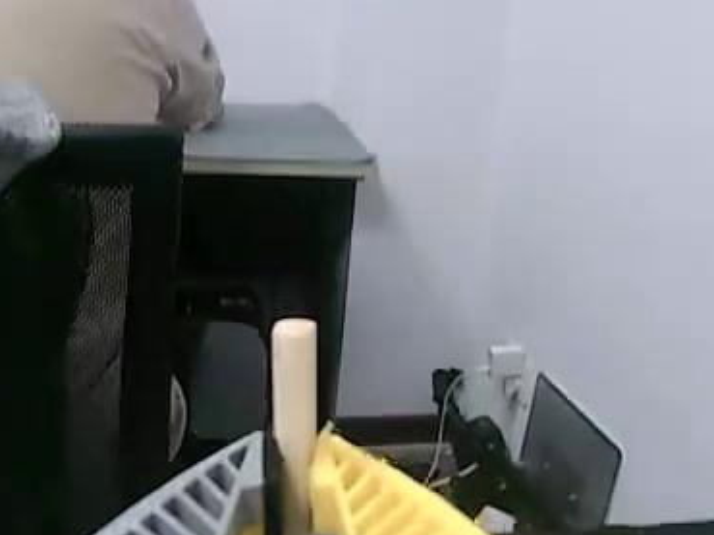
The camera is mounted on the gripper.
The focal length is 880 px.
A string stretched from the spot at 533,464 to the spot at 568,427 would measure 0.12 m.
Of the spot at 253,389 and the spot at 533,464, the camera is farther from the spot at 533,464.
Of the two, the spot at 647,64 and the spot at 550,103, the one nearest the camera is the spot at 647,64.
